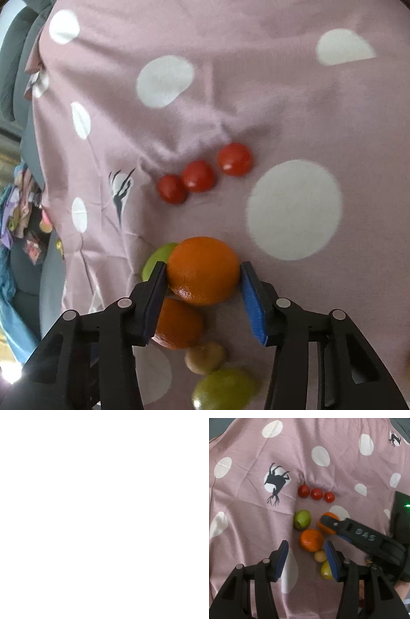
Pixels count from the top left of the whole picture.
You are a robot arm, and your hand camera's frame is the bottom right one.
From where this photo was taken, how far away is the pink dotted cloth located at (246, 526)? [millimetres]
151 mm
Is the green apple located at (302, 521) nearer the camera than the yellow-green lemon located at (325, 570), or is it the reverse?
The yellow-green lemon
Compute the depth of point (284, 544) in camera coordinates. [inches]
3.9 in
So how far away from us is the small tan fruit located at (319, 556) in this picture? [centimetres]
15.2 cm
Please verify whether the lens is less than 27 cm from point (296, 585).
Yes
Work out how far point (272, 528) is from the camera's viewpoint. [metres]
0.168 m
